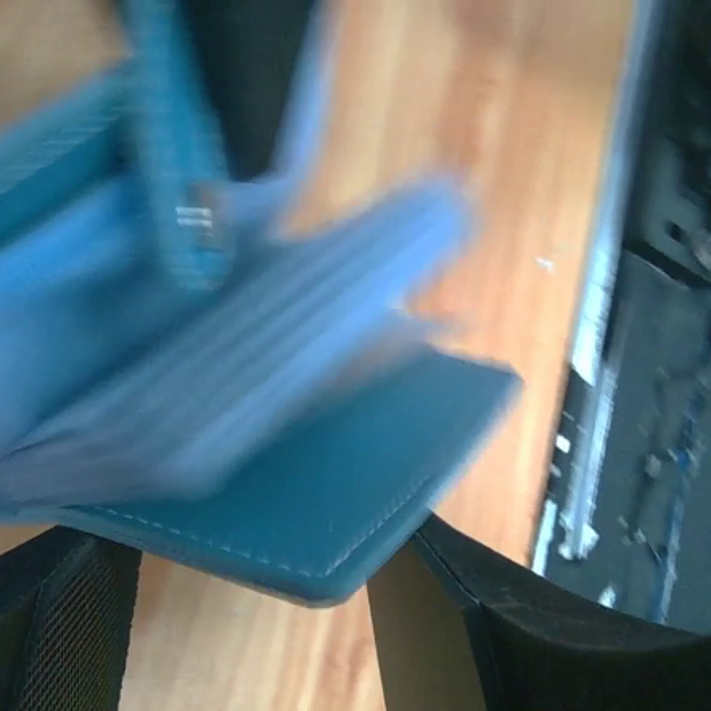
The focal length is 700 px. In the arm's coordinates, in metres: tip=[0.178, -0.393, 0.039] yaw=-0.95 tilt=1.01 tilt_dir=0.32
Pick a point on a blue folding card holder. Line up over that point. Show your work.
Blue folding card holder: at (156, 409)
Where the gripper would land: (199, 473)
Error right in the picture ≈ -0.036 m
Error up in the picture ≈ 0.013 m
Picture right, in the arm's axes = (cos(yaw), sin(yaw)) = (cos(-0.95), sin(-0.95)) = (0.582, -0.813)
Picture up, in the arm's axes = (-sin(yaw), cos(yaw)) = (0.813, 0.582)
Move = error right × picture right + error up × picture up = -0.036 × (0.582, -0.813) + 0.013 × (0.813, 0.582) = (-0.010, 0.037) m
Target = tip + move = (0.178, -0.393) + (-0.010, 0.037) = (0.168, -0.356) m
Length of the move = √((-0.010)² + 0.037²) = 0.038 m
Lined up before moving (within 0.02 m)? 0.038 ≥ 0.02, so no
